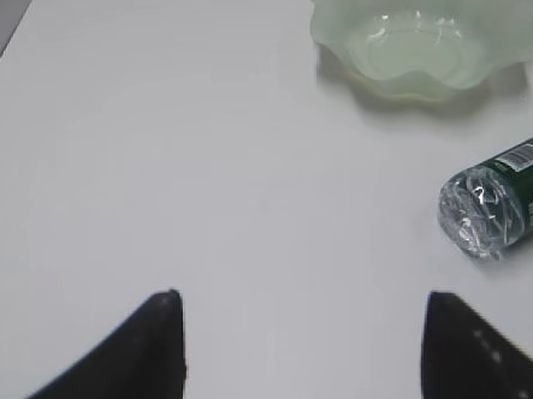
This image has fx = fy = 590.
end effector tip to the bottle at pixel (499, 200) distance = 304 millimetres
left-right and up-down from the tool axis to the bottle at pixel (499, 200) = right by 135 millimetres and down by 80 millimetres
